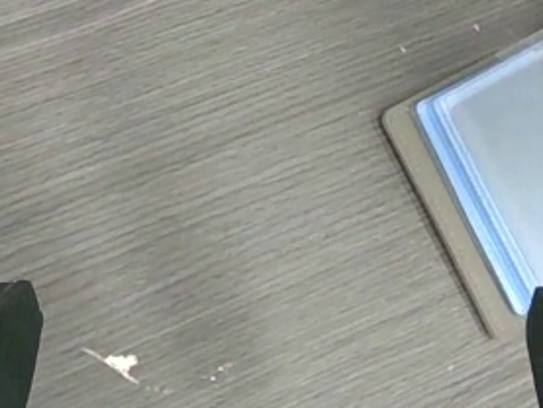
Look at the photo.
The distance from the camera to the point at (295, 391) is 12.9 in.
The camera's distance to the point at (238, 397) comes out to 12.7 in.
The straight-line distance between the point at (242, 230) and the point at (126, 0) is 3.9 in.
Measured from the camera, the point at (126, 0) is 12.8 in away.
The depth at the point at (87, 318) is 12.4 in.
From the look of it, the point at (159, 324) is 12.5 in from the camera.
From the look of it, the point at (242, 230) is 12.9 in from the camera.
